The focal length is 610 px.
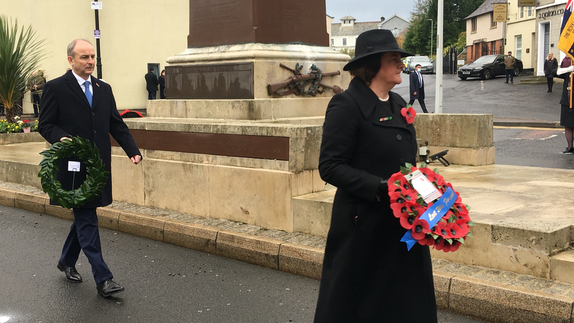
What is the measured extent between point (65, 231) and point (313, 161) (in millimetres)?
3461

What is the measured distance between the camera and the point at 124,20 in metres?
30.1

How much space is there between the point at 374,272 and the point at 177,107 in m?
7.02

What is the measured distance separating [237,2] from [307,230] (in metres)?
4.15

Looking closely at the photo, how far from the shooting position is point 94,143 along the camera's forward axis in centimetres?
543

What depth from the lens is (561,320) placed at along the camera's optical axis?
4.13m

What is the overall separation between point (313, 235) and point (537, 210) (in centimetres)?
216

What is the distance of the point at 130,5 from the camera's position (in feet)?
99.1

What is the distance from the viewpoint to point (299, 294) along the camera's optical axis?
5.26 metres

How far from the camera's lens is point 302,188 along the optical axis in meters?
6.58

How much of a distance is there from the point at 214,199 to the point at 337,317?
434 centimetres

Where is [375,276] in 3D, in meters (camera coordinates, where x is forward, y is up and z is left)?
(3.08, -0.58, -0.44)

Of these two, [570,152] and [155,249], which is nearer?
[155,249]

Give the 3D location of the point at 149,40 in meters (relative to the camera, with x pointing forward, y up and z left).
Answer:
(31.22, 6.13, 7.02)

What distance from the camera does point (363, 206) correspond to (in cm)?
308

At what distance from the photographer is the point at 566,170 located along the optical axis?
28.5 feet

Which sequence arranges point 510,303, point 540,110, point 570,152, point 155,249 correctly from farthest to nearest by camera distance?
point 540,110, point 570,152, point 155,249, point 510,303

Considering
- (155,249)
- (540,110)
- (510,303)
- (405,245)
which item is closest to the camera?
(405,245)

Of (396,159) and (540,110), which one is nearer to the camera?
(396,159)

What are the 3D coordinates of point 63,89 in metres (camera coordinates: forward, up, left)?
(5.32, 0.62, 1.94)

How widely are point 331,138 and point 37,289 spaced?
3.67m

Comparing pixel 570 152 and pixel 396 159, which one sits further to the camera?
pixel 570 152

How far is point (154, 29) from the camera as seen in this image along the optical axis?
31281mm
